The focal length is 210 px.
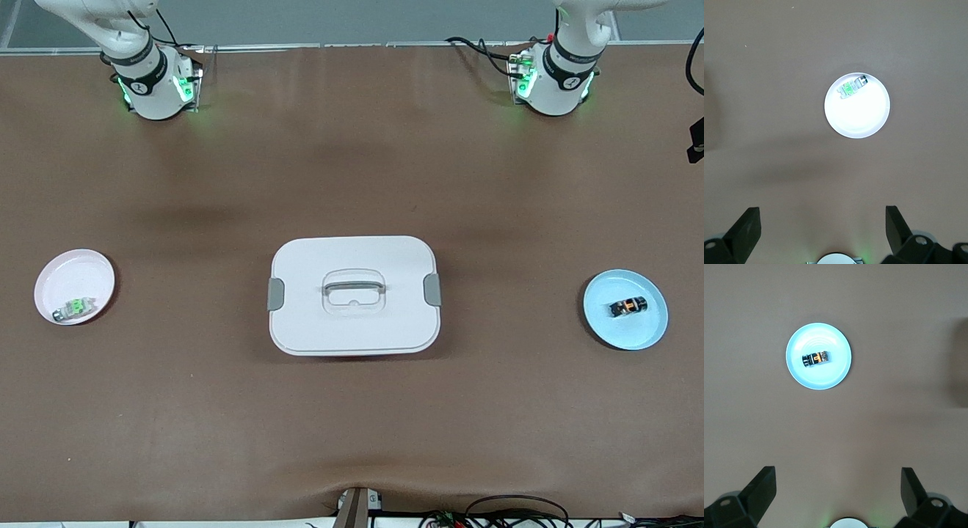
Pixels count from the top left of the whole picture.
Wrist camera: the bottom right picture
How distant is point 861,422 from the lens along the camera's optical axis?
25.39 inches

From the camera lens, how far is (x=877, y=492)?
682 mm

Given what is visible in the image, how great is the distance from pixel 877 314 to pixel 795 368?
27.6 cm

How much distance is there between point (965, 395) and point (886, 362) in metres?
0.25

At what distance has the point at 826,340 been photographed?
23.85 inches

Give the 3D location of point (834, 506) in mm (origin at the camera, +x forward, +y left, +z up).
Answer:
(707, 4, -369)

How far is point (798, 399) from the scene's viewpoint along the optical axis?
65.2 centimetres

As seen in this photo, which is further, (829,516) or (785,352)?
(829,516)

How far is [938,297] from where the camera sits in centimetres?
55.8

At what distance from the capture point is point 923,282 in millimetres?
556

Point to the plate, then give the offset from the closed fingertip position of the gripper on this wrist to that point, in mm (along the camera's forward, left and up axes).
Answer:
(822, 377), offset (464, 40, 118)

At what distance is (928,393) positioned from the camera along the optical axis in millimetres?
608

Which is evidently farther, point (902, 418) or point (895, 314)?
point (902, 418)

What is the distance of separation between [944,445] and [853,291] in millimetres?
527

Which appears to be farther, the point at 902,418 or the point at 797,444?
the point at 797,444

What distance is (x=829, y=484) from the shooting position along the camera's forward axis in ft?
2.28

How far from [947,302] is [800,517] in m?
0.81

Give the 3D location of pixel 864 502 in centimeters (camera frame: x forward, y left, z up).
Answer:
(69.3, -9.6, -35.1)
